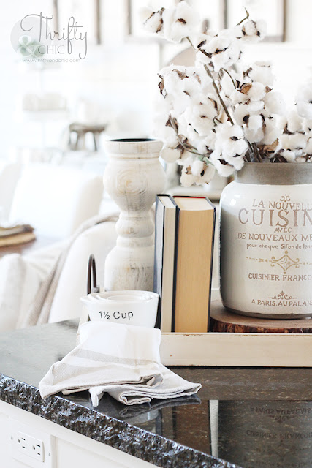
A ruler laid along the hardcover book @ (183, 262) would read about 0.8 ft.
The physical length of the turned wood candle holder comes to roughly 1.0 ft.
The distance from the camera to the hardcover book @ (183, 262) comes out to 5.9 ft.
The longest visible dimension of the outlet cover plate is 0.3 ft.
The camera is separated from the outlet cover plate by 5.6 ft.
